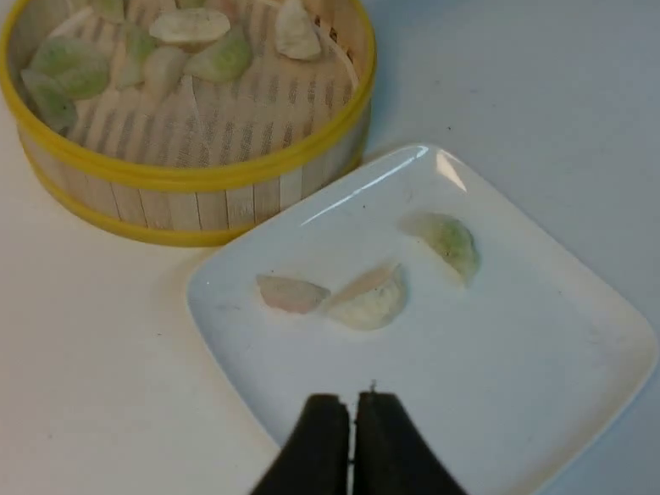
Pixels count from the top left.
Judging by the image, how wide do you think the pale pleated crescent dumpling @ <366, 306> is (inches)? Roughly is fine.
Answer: about 2 inches
